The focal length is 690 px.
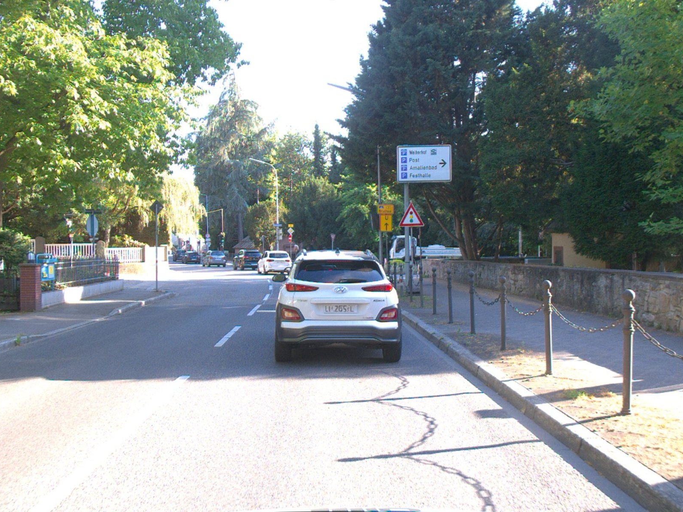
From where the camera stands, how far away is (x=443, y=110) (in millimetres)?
30865

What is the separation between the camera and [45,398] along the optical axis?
24.1 ft

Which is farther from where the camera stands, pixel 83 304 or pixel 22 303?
pixel 83 304

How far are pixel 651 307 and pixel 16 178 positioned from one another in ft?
62.5

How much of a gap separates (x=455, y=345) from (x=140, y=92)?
13833mm

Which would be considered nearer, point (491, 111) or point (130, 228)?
point (491, 111)

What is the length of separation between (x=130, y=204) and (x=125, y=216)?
1.31 m

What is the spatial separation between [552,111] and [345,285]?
16539 millimetres

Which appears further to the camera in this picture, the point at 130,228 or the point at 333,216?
the point at 333,216

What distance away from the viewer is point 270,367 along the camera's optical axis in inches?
366

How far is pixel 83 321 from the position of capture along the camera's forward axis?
1673 cm

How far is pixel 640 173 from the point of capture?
16707mm

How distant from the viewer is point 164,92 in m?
20.6

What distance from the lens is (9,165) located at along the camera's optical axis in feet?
72.5

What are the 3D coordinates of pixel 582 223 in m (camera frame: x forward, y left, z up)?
(21.01, -7.31, 0.93)

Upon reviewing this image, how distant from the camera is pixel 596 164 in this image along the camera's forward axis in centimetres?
2014

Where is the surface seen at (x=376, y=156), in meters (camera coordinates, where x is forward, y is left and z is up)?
(33.10, -1.66, 4.55)

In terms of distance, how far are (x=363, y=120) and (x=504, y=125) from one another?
7.49 metres

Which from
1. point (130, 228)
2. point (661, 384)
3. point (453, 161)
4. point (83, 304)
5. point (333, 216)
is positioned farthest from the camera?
point (333, 216)

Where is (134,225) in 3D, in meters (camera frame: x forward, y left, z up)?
(48.63, 14.72, 2.10)

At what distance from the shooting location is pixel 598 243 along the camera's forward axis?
2075cm

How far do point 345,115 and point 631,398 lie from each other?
91.4ft

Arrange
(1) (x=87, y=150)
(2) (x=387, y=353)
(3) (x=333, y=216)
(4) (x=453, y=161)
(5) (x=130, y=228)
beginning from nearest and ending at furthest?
(2) (x=387, y=353) → (1) (x=87, y=150) → (4) (x=453, y=161) → (5) (x=130, y=228) → (3) (x=333, y=216)
